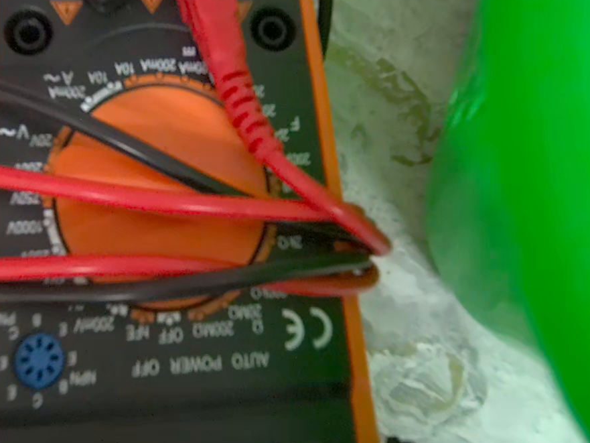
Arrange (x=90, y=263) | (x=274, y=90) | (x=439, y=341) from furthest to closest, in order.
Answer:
1. (x=439, y=341)
2. (x=274, y=90)
3. (x=90, y=263)

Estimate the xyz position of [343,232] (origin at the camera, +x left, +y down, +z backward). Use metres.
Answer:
(-0.008, 0.002, -0.089)

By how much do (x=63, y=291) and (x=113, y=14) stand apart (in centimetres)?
5.4

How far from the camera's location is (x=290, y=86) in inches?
3.79

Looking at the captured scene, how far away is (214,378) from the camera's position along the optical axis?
0.08 meters

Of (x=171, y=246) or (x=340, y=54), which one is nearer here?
(x=171, y=246)

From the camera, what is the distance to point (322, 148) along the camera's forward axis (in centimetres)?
9.5

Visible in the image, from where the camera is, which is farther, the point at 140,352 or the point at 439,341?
the point at 439,341

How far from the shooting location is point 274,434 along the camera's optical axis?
8.6cm

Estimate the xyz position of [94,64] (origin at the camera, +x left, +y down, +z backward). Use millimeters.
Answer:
(40, -29, -82)

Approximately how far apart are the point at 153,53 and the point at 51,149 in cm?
2.7

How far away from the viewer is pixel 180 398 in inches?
3.17

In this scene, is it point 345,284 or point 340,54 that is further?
point 340,54

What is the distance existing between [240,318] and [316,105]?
44 millimetres

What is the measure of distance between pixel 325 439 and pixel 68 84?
8.0cm

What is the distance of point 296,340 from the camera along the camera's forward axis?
3.49 inches

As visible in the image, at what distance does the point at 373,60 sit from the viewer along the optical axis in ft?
0.47

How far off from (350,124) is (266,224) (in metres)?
0.06

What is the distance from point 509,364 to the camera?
0.465 ft

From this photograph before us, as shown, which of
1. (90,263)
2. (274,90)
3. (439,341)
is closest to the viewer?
(90,263)

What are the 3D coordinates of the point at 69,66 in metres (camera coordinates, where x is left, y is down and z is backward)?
(0.044, -0.029, -0.081)

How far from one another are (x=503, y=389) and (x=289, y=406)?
3.00 inches

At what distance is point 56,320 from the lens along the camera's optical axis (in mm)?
74
